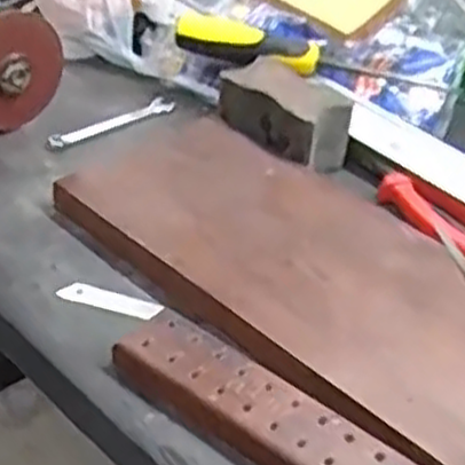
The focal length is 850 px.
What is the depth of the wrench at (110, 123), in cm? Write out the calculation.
Edge pixels: (46, 145), (174, 102)
Real span parallel to the image plane: about 12.1 cm
Apparent span = sqrt((174 - 46)^2 + (145 - 102)^2) = 135 px
Depth = focal length * real span / apparent span = 850 * 12.1 / 135 = 76.2 cm
